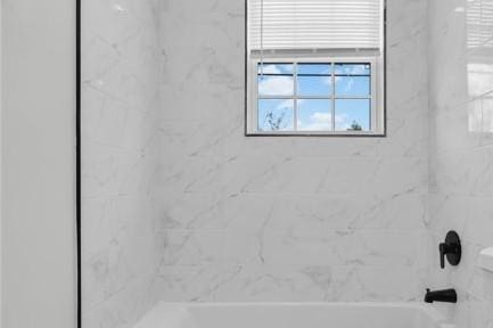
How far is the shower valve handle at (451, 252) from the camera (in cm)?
230.9
